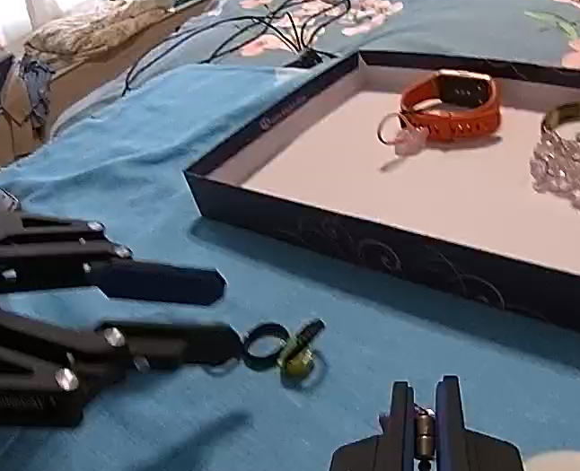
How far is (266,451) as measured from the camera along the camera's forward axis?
19.9cm

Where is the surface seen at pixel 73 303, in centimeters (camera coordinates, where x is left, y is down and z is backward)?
(13.1, 3.8, -31.0)

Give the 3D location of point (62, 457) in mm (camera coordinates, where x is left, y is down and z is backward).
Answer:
(109, 97, -223)

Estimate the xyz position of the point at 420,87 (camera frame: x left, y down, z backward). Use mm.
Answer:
(-87, -103, -364)

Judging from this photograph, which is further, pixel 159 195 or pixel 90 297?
pixel 159 195

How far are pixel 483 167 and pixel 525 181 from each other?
0.029 metres

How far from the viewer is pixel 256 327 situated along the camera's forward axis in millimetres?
248

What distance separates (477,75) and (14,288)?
0.985 feet

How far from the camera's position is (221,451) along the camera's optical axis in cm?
20.5

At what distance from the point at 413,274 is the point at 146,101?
41.0 cm

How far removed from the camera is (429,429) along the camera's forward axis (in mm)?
108

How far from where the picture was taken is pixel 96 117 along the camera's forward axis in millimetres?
567

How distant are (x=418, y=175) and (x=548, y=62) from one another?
30.8cm

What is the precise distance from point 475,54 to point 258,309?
1.421 ft

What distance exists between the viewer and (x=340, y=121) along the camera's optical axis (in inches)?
15.45

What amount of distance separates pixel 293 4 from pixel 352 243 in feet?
3.202

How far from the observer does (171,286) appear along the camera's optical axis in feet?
0.788

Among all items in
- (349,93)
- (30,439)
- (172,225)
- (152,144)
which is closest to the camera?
(30,439)

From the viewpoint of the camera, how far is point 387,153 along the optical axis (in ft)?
1.109

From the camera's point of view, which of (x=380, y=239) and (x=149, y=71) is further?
(x=149, y=71)

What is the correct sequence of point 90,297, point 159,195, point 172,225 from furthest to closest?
point 159,195
point 172,225
point 90,297

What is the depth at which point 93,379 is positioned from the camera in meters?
0.171

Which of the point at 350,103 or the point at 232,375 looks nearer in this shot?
the point at 232,375
